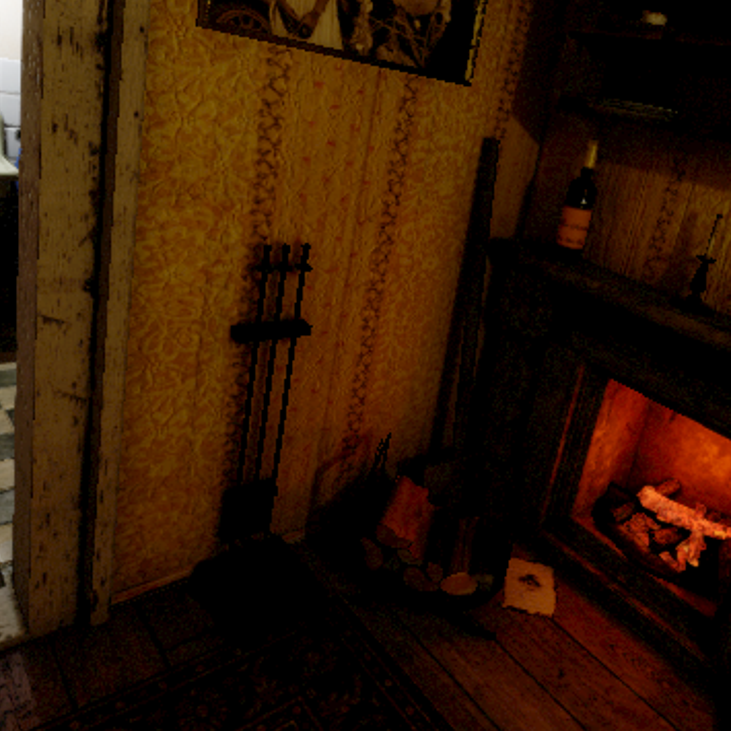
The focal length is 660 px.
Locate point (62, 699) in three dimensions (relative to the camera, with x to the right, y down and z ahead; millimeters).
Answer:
(-794, 880, 2066)

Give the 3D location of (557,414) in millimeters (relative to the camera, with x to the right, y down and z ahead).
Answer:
(793, 191, 2656)

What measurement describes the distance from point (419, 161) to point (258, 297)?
2.40 feet

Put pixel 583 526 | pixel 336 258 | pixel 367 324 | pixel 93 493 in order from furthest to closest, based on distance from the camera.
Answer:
1. pixel 583 526
2. pixel 367 324
3. pixel 336 258
4. pixel 93 493

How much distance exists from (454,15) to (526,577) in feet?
6.99

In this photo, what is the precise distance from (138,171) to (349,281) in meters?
0.81

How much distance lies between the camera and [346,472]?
273 centimetres

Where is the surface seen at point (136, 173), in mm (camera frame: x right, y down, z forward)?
(-568, -498, 1723)

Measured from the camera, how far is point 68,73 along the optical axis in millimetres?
1576

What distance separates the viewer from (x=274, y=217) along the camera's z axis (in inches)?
80.7

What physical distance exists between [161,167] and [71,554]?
1.17 metres

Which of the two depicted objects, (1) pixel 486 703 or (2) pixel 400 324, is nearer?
(1) pixel 486 703

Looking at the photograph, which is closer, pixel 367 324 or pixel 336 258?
pixel 336 258

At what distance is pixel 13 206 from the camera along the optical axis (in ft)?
13.1

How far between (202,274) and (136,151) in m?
0.42

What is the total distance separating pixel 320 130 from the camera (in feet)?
6.56

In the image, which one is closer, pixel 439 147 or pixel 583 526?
pixel 439 147

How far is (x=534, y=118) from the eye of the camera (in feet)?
8.17

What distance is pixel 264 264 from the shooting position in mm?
2032

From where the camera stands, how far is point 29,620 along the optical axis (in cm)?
219

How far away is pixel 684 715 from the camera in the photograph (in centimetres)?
218

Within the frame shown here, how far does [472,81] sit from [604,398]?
135cm

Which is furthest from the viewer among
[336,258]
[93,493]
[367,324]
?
[367,324]
